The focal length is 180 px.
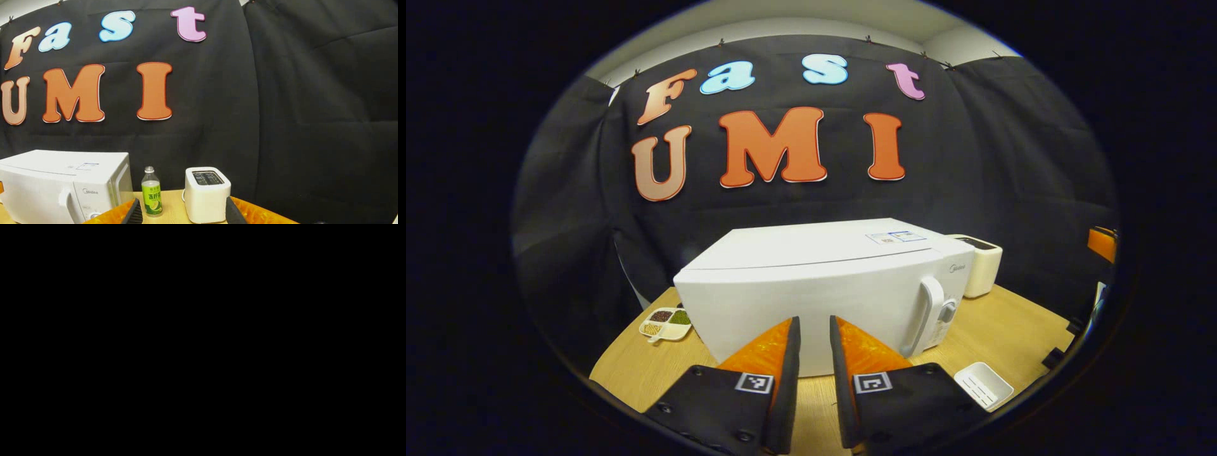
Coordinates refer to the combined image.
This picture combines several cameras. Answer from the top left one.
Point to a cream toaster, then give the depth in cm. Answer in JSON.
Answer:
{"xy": [206, 194], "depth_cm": 42.8}

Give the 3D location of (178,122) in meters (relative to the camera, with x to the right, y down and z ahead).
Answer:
(-0.097, 0.054, 0.802)

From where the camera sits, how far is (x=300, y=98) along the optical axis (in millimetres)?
704

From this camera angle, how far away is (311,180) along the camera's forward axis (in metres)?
0.59

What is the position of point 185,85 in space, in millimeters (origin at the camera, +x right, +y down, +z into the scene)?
(-62, -143, 828)

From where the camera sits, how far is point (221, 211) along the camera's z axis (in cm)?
43.2

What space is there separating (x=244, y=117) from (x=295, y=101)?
0.28 metres

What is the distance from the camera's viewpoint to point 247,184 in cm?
85.0

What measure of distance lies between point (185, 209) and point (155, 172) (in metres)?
0.30

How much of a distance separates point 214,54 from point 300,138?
0.63m

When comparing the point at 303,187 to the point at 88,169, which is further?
the point at 303,187

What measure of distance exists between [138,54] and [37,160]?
67.5cm

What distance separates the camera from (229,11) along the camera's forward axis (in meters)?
0.97

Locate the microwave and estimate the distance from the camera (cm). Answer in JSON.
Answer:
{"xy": [58, 187], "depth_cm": 24.4}

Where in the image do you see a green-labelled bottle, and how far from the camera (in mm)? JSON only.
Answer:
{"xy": [152, 198], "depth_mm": 477}

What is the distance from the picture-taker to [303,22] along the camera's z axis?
2.137ft

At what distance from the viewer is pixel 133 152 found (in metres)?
0.74

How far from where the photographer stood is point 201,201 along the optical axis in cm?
42.6

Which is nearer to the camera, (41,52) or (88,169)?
(88,169)

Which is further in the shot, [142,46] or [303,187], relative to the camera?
[142,46]
